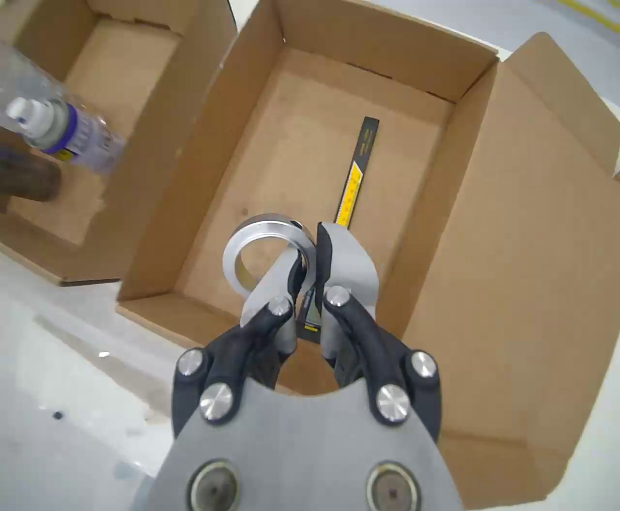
### what's the gap in depth from pixel 287,227 to pixel 530,393
In cm, please.
about 7.2 cm

### Estimate depth: pixel 104,142. In cm, please.
about 19.1 cm

### Tell me how far it is between pixel 530,393 and pixel 104,142. In cm, please.
about 44.5 cm

### How far would I have to move to get from pixel 118,459 to pixel 160,401 in a straight line? In cm, please.
about 9.2 cm

### i need the depth for pixel 118,459
In cm, please.
about 22.7 cm

### camera distance: pixel 456,148 less than pixel 160,401? Return a boolean.
true

